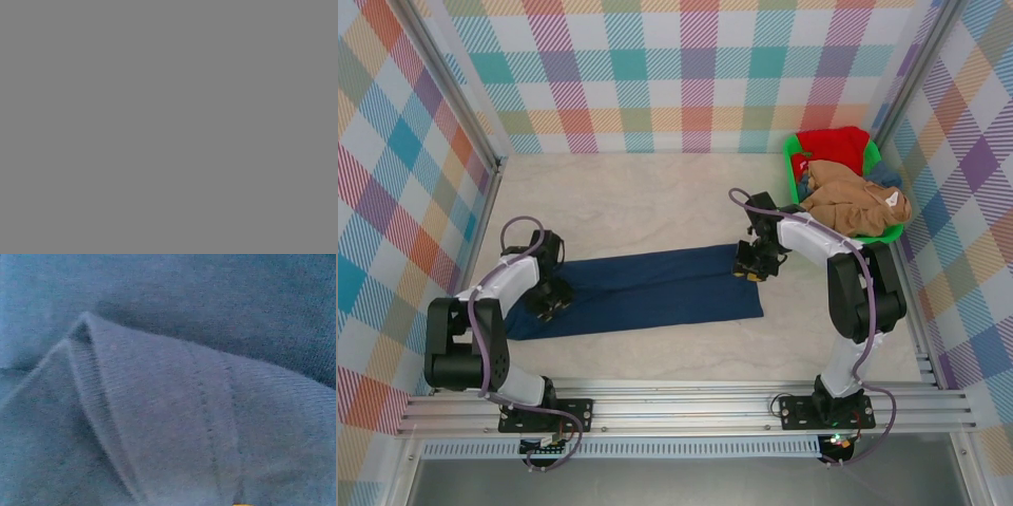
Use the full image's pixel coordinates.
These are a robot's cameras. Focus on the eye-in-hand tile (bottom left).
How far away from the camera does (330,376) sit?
83 millimetres

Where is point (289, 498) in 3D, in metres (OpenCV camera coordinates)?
(0.034, 0.034, 0.089)

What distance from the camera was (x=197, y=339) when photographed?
0.278ft

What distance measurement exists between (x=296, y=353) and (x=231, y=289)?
2.3 cm

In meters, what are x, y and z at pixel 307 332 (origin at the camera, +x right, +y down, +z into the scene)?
(0.035, -0.012, 0.081)

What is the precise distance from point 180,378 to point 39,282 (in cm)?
4.5

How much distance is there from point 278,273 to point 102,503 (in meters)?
0.07

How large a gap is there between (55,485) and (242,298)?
66 millimetres

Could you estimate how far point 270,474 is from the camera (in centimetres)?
8.5

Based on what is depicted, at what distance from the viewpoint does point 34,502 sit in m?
0.08

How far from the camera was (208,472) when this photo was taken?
0.08 m

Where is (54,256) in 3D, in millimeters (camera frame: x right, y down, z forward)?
(-29, -31, 84)

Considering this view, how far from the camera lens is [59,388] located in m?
0.08

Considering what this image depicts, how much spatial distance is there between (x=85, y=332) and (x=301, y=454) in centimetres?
6.3

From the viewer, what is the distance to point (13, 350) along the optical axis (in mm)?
87

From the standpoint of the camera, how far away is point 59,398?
0.262 ft

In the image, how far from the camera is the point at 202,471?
8.1 cm

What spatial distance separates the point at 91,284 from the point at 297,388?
5.8 cm
